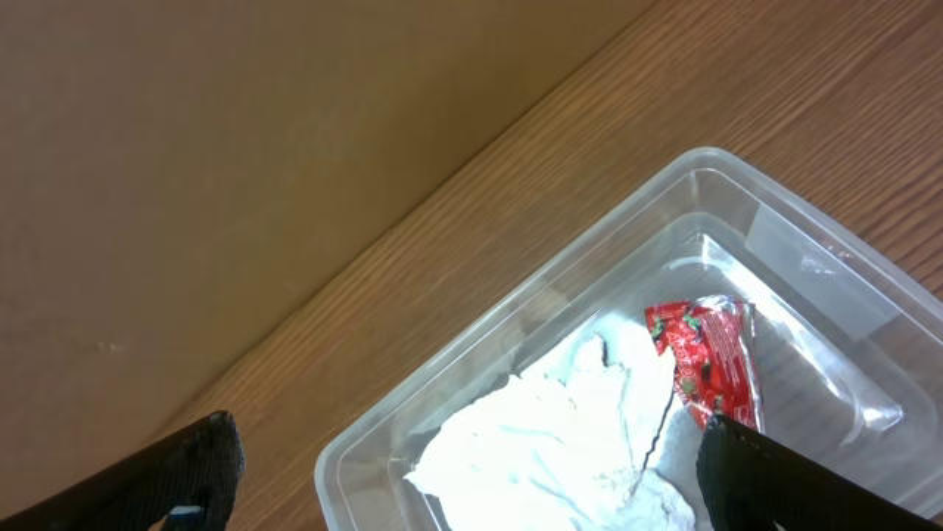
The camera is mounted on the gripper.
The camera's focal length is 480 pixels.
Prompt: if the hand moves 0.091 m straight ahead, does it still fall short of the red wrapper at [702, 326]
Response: Yes.

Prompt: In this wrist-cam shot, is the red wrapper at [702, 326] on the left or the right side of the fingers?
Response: Right.

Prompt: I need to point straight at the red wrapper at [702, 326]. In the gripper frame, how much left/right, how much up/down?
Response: 0.151 m right; 0.095 m down.

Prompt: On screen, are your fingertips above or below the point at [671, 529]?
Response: Above.

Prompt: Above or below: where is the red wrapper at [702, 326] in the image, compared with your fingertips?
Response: Above.

